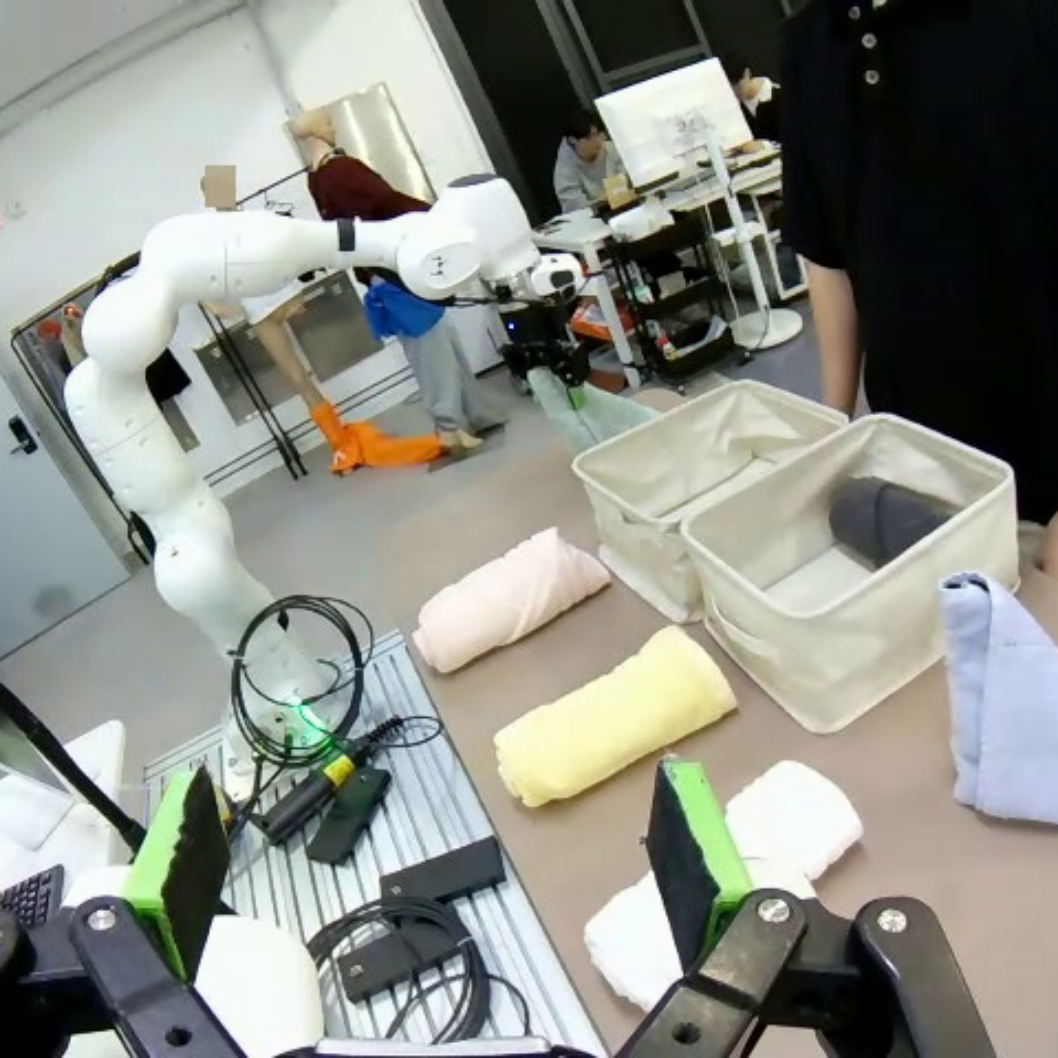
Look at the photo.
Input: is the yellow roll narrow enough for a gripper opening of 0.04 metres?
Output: no
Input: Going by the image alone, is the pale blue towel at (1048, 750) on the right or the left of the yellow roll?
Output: right
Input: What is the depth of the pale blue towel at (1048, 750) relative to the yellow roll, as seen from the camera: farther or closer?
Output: closer
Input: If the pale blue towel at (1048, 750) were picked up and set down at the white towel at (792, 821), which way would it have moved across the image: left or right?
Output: left
